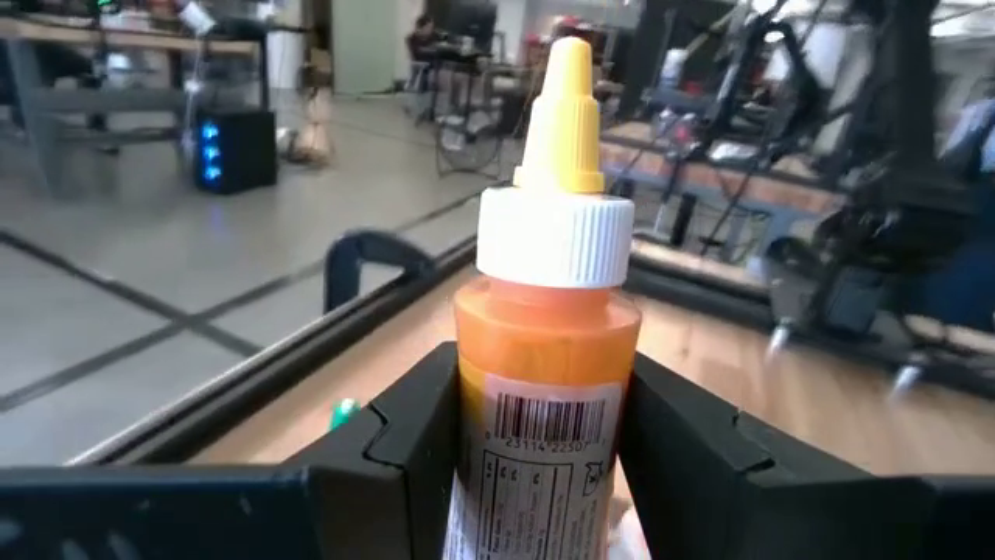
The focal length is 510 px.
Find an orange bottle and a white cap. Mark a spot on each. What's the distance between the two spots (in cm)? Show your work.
Orange bottle: at (548, 329), depth ≈ 8.0 cm
White cap: at (554, 235), depth ≈ 7.9 cm
Difference in the image plane ≈ 1.5 cm
Depth difference = 8.0 − 7.9 = 0.1 cm
Distance = √(difference in the image plane² + depth difference²) = √(1.5² + 0.1²) = 1.5 cm
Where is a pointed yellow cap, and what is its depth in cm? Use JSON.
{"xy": [557, 168], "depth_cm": 8.3}
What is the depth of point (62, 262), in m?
2.142
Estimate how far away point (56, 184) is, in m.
2.721
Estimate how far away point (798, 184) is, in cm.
142.5
